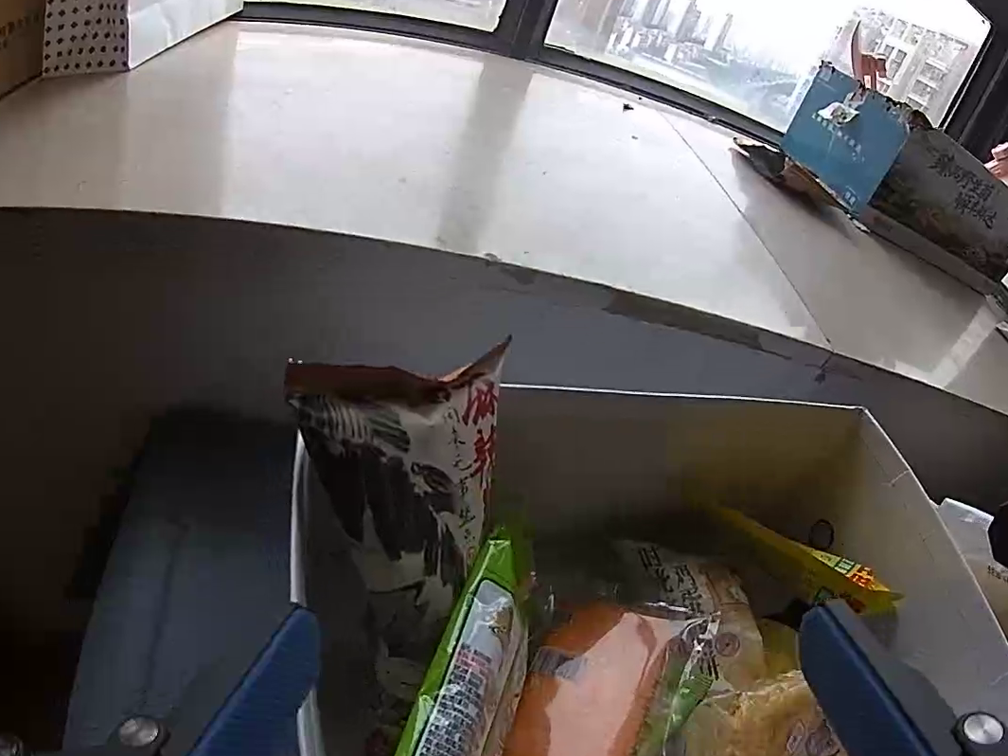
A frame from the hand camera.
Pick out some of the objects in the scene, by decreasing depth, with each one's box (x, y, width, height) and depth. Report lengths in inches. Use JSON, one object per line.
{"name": "blue box", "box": [782, 65, 128, 151], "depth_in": 22.8}
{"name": "clear yellow snack package", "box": [706, 505, 197, 110], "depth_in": 10.1}

